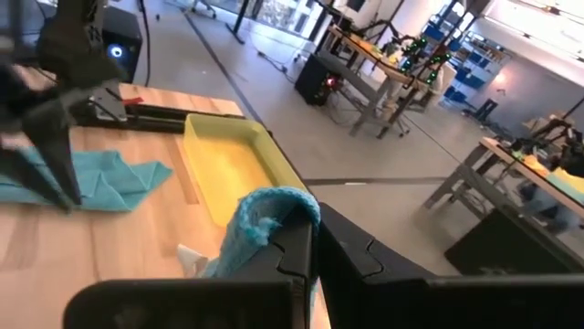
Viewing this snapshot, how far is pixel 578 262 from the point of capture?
193.8cm

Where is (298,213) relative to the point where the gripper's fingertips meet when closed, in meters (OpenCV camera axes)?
(-0.008, -0.003, -0.015)

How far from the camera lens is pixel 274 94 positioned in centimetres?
342.6

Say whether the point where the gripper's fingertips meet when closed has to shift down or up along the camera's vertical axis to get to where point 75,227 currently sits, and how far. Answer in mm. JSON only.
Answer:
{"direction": "down", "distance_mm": 67}

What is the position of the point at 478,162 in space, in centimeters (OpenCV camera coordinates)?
(180.3, -0.8, 282.3)

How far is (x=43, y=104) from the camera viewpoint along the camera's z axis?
22.7 cm

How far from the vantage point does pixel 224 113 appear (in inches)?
31.86

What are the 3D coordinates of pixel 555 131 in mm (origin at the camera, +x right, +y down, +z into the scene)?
(2285, -274, 2533)

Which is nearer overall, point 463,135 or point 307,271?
point 307,271

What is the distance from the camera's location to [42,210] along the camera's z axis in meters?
0.39

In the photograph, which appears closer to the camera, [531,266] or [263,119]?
[531,266]

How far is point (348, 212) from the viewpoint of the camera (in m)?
2.27

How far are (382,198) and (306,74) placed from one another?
1.83 meters

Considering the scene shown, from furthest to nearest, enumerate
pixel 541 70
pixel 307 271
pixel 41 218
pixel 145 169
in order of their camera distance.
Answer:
pixel 541 70 > pixel 145 169 > pixel 41 218 > pixel 307 271

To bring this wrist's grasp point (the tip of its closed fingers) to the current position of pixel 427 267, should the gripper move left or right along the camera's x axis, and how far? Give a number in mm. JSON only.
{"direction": "right", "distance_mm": 999}

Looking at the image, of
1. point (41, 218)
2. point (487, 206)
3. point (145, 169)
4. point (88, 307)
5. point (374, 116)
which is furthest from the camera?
point (374, 116)

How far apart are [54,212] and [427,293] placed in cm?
49.2

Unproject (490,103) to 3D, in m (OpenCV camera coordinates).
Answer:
(3.304, -0.976, 4.858)

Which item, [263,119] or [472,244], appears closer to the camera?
[472,244]

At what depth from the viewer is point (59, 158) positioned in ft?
0.78

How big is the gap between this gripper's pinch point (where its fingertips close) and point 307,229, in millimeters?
28

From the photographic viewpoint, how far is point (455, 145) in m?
4.75

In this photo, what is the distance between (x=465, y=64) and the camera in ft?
16.58

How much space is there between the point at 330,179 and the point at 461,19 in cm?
348.1

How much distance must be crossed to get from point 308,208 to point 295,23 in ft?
17.77

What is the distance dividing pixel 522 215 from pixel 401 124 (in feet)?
7.73

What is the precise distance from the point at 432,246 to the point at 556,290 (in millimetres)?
2712
